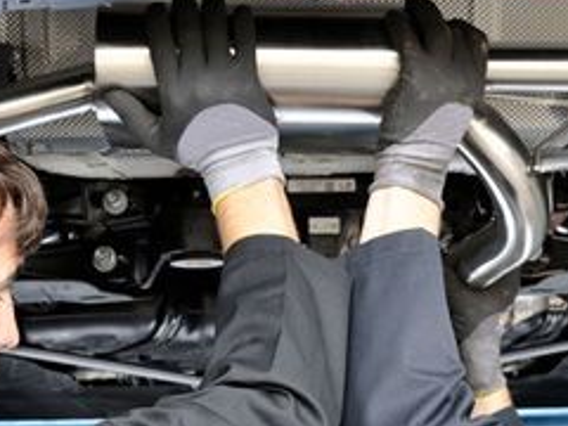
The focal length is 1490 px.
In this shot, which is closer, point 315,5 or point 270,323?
point 270,323

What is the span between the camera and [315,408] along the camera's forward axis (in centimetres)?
122

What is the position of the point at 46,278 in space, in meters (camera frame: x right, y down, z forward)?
(-0.35, 0.10, 2.20)

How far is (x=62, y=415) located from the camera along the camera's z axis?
2637 millimetres

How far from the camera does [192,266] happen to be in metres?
2.18

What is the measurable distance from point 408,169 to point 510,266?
0.32 metres

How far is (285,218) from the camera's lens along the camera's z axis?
52.7 inches

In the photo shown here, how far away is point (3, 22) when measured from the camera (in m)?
1.62

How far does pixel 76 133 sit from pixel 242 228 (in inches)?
16.5

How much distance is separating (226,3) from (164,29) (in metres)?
0.11

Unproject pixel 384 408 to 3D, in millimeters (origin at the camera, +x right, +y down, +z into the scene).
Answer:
(87, 169, 1283)

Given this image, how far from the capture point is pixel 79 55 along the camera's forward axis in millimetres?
1645

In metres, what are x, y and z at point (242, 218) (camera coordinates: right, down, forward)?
(-0.04, 0.01, 1.34)

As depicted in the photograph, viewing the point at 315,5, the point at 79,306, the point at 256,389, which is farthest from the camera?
the point at 79,306

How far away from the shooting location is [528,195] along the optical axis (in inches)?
61.0

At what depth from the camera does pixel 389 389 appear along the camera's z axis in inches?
50.4

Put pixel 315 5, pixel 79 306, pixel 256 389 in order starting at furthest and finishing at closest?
pixel 79 306 > pixel 315 5 > pixel 256 389

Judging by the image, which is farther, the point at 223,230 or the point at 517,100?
the point at 517,100

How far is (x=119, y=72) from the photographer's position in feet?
4.57

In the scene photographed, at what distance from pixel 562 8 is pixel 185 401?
691 mm

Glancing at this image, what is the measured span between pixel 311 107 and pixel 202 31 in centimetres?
13

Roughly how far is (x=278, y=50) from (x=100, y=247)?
2.94ft

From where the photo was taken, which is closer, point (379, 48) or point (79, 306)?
point (379, 48)
